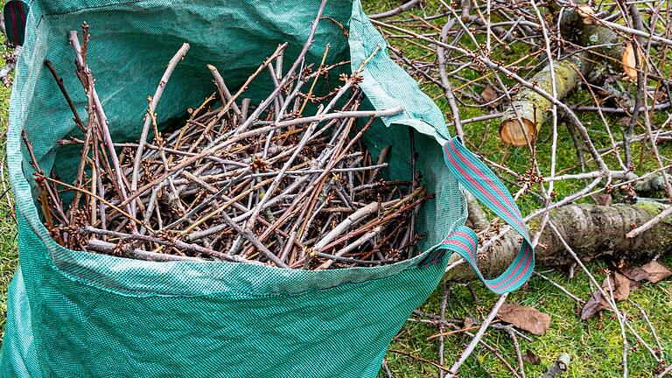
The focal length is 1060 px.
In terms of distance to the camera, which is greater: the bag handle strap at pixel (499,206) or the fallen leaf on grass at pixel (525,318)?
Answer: fallen leaf on grass
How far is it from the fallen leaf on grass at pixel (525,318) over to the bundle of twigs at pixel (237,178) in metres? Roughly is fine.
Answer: 0.6
